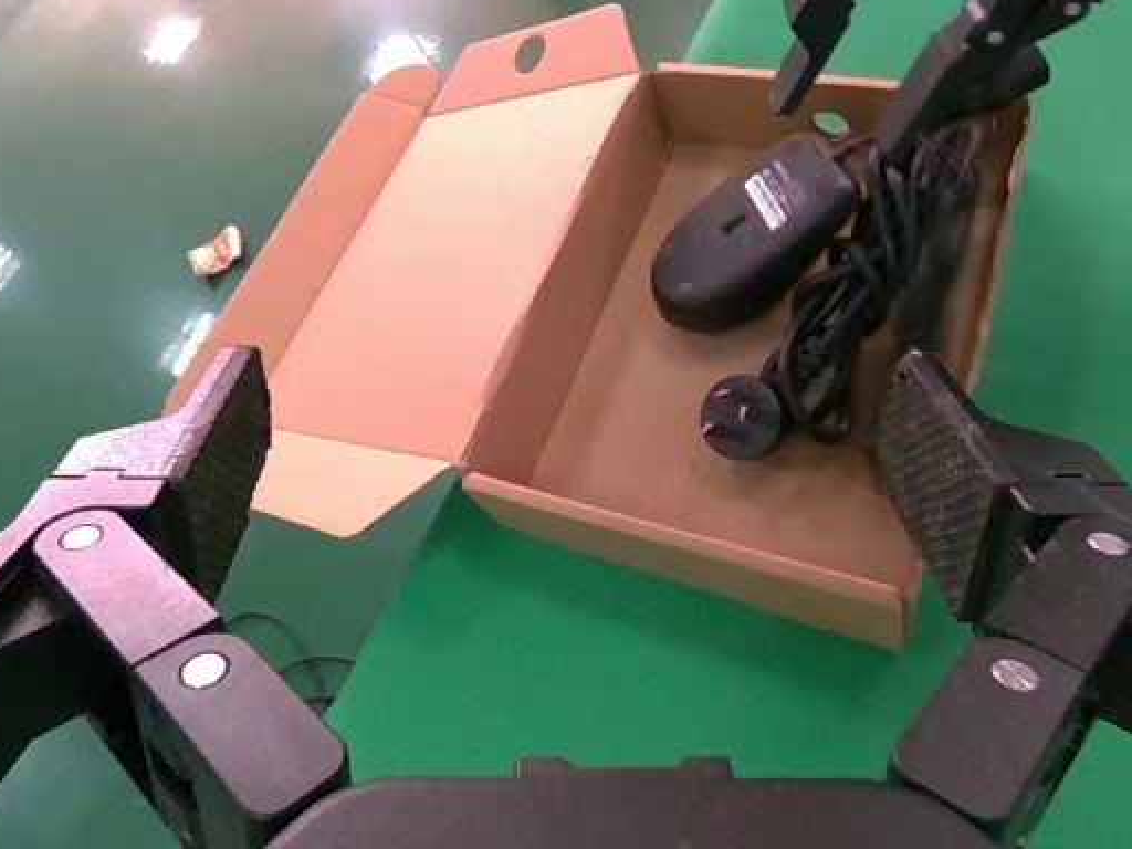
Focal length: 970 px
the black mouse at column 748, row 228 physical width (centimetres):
5.4
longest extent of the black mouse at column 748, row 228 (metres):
0.103
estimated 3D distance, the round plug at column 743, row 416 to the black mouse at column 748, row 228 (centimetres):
8.3
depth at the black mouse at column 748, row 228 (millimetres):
419
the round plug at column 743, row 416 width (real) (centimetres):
3.5
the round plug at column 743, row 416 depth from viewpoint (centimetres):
40.0
